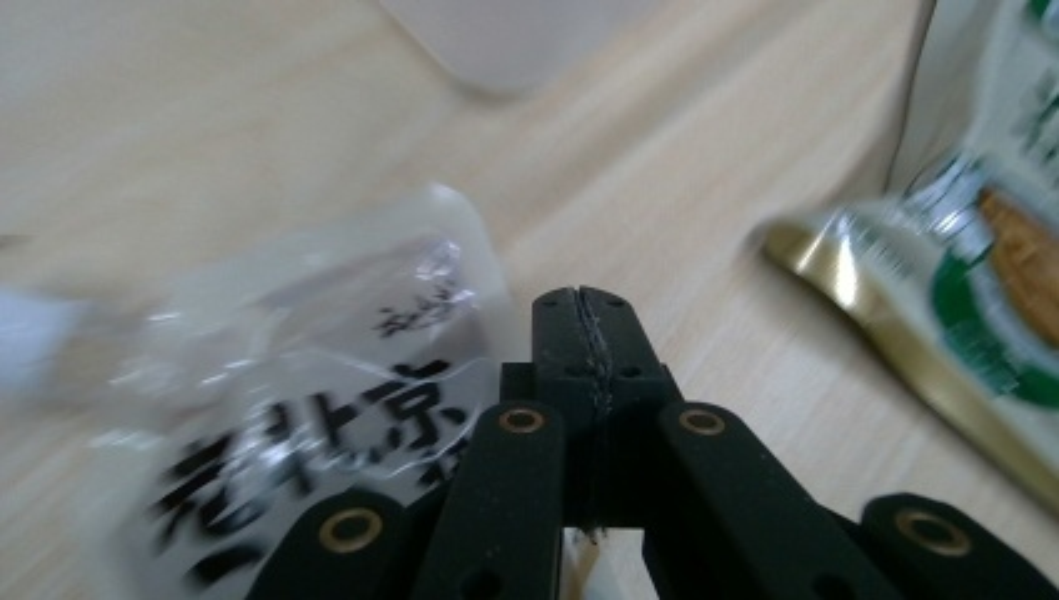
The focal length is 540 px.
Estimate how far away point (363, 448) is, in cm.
11.7
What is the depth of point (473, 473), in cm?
6.2
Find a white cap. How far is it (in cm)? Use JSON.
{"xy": [38, 318], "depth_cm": 11.4}
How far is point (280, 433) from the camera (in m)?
0.115
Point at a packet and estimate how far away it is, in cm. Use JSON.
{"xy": [305, 386], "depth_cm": 11.9}
